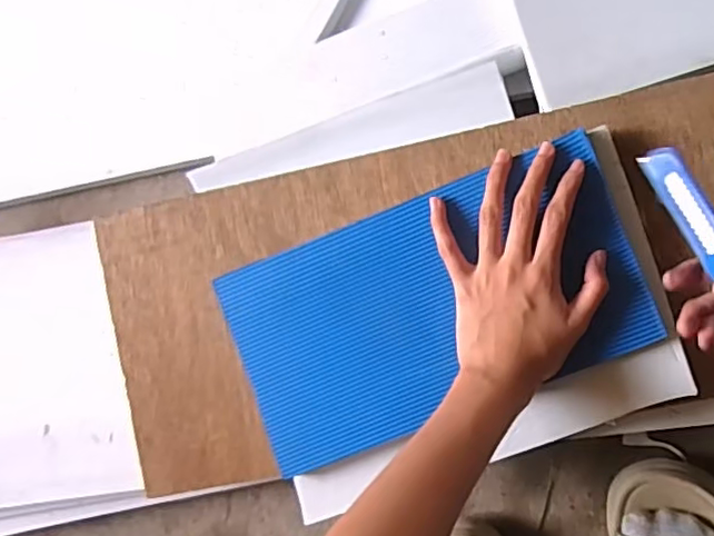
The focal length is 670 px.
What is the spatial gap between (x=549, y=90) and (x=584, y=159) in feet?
0.316

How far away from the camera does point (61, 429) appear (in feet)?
1.968

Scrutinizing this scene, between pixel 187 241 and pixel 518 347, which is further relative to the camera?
pixel 187 241

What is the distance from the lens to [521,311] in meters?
0.416

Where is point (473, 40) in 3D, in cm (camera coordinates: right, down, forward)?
(9.6, -18.3, 52.8)

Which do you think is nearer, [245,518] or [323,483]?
[323,483]

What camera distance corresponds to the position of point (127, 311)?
1.855 ft

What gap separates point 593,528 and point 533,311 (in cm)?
23.0

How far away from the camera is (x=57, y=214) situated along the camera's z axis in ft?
2.283

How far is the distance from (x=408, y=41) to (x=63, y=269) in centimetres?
33.1

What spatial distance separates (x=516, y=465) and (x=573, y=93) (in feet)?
1.010

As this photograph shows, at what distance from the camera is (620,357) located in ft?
1.400

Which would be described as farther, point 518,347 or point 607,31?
point 607,31

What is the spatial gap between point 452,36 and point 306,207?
182 mm

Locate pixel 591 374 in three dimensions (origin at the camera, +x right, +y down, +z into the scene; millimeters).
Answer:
(161, 73, 435)

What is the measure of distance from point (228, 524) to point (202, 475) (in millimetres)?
105

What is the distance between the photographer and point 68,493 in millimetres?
580

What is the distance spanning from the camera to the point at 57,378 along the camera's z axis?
601mm

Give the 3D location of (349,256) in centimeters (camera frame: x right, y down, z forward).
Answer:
(-0.2, -0.8, 48.2)

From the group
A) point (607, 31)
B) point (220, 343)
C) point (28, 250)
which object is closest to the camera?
point (607, 31)

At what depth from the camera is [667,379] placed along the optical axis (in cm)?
41.7

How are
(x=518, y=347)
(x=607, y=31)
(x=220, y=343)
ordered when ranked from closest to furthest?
(x=518, y=347) → (x=607, y=31) → (x=220, y=343)

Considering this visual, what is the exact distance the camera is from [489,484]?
21.71 inches
